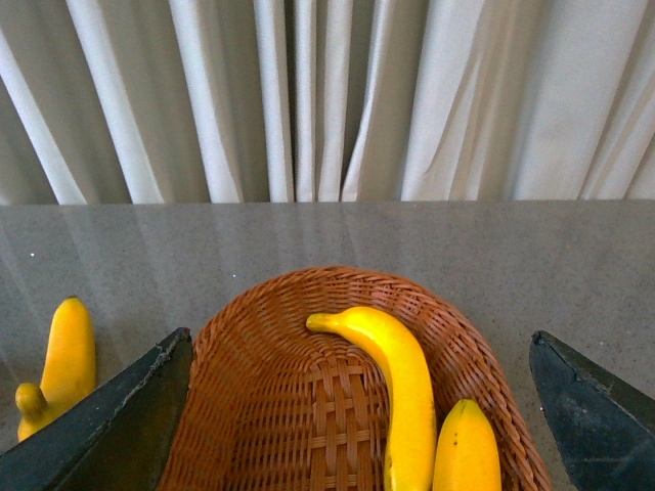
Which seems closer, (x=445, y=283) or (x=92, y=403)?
(x=92, y=403)

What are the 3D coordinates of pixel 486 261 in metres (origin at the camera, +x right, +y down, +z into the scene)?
(0.201, 0.014, 0.513)

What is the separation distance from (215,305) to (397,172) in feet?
1.185

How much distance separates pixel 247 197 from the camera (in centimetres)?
67.4

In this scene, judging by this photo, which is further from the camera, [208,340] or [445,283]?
[445,283]

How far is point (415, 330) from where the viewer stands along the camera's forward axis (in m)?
0.361

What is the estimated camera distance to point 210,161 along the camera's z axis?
62.2cm

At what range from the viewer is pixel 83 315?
390mm

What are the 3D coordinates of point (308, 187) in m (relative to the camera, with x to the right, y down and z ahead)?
(-0.030, -0.098, 0.640)

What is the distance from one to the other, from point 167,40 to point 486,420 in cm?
59.1

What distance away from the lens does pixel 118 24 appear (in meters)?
0.514

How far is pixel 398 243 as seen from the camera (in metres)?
0.549

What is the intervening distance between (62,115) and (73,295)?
0.294 metres

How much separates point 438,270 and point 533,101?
0.292 metres

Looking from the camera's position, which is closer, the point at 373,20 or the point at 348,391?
the point at 348,391

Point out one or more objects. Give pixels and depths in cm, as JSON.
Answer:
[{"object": "wicker basket", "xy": [257, 410], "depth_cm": 32.3}]

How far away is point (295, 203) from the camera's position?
651 millimetres

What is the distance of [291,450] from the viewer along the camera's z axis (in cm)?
29.5
